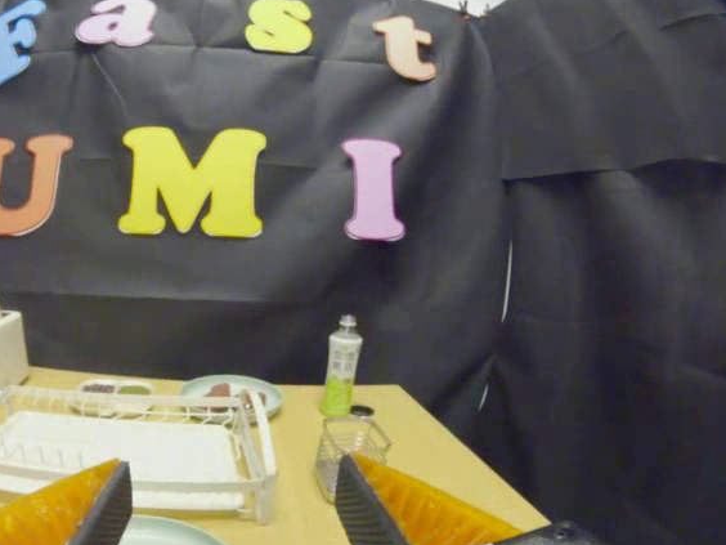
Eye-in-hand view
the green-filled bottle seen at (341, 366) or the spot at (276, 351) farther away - The spot at (276, 351).
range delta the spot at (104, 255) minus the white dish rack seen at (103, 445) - 36.3 cm.
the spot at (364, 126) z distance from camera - 103.2 cm.
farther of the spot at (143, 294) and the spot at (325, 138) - The spot at (325, 138).
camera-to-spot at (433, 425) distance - 75.2 cm.
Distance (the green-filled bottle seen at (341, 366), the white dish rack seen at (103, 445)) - 43.4 cm.
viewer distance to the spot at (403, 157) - 105.3 cm.
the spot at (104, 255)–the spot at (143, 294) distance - 14.1 cm.
